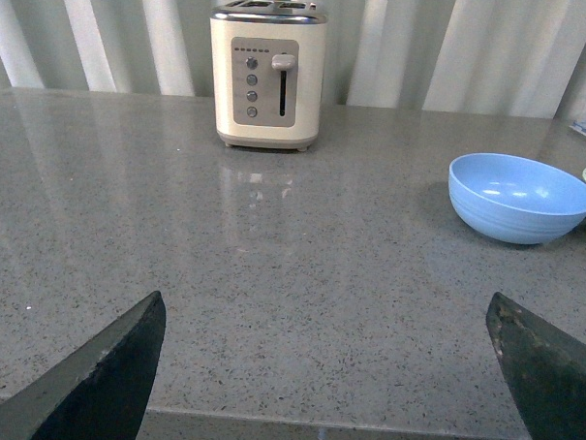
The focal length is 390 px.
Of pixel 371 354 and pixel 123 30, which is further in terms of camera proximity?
pixel 123 30

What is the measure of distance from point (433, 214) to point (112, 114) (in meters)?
0.58

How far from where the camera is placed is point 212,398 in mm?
235

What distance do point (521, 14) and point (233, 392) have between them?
801mm

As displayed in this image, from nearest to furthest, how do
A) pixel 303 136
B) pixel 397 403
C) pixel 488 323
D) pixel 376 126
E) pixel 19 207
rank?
pixel 488 323, pixel 397 403, pixel 19 207, pixel 303 136, pixel 376 126

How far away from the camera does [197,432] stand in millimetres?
230

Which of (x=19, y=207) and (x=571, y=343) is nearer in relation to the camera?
(x=571, y=343)

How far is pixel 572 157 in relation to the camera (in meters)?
0.61

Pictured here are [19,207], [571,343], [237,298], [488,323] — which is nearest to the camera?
[571,343]

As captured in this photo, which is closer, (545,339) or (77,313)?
(545,339)

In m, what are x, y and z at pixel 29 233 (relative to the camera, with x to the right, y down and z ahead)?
(-0.258, 0.013, 0.371)

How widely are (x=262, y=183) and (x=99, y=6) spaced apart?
1.752 ft

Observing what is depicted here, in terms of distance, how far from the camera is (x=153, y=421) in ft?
0.75

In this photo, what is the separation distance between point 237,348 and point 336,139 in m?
0.44

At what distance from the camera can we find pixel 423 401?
23.9cm

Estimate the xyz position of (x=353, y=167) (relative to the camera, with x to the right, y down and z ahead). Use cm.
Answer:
(8.2, -7.2, 53.5)

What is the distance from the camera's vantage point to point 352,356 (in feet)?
0.87

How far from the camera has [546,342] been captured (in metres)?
0.08

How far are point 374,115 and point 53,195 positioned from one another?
1.836ft

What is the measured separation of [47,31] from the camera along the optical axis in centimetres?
78.1

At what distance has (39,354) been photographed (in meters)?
0.26

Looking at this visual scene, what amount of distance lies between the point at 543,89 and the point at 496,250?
1.825 ft

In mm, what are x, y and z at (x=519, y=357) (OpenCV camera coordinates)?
(52, 31, 88)
